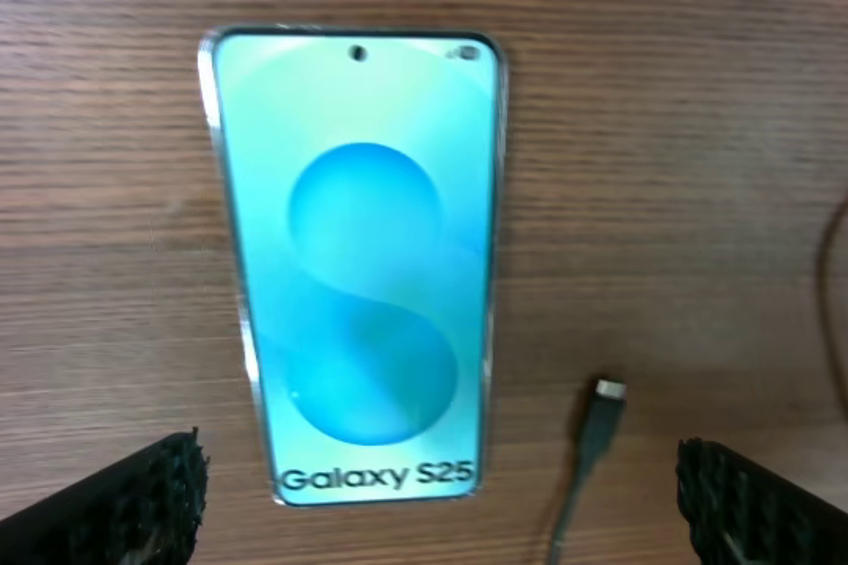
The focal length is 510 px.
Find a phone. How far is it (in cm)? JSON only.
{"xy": [358, 112], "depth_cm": 12.5}
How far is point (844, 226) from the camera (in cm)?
16.6
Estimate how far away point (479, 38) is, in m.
0.12
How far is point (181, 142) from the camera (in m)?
0.13
